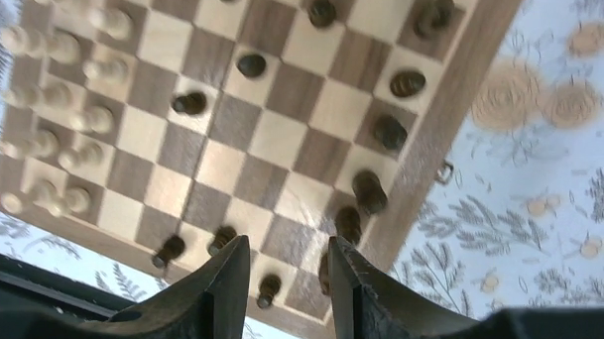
Would moving the gripper right in the camera's view bring it closer to the pale cream chessmen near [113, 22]?
no
To protect a centred gripper from the pale cream chessmen, on which side should a bumper pad go, left or right?
left
Which of the dark pawn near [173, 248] or the pale cream chessmen survives longer if the picture is cropped upward from its bottom?
the pale cream chessmen
Would the horizontal pixel coordinate of the centre be smaller than that of the dark pawn?
no
